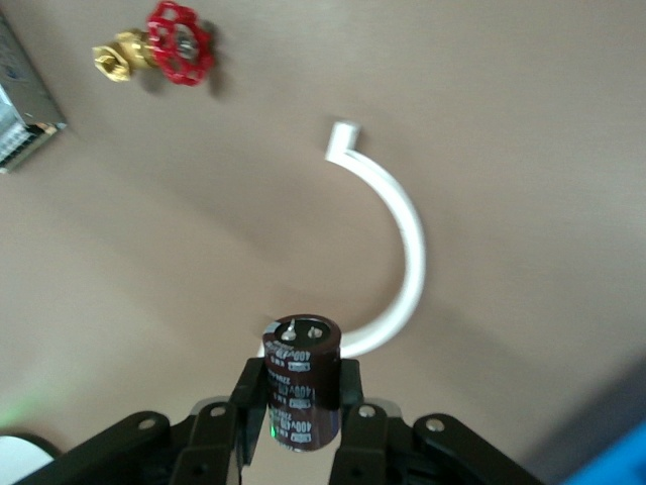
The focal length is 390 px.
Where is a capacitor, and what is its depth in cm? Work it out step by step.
Location: (302, 382)
Edges: (301, 314), (301, 451)
Size in the image = 451 - 314 = 137 px
True size: about 5.1 cm
Distance from the camera = focal length * true size / size in the image = 390 * 5.1 / 137 = 14.5 cm
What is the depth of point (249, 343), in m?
0.352
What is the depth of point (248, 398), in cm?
12.9
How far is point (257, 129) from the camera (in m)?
0.290
